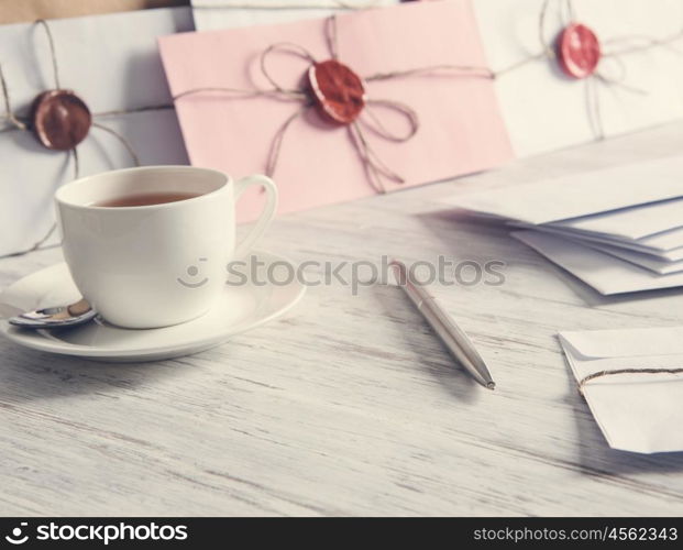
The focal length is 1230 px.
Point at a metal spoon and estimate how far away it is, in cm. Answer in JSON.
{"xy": [55, 317], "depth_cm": 62.5}
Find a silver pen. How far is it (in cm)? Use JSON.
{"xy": [444, 327], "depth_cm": 61.0}
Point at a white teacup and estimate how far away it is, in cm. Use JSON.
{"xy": [155, 241], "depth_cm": 60.3}
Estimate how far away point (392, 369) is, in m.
0.587
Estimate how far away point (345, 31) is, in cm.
88.9
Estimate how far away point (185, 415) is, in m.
0.557
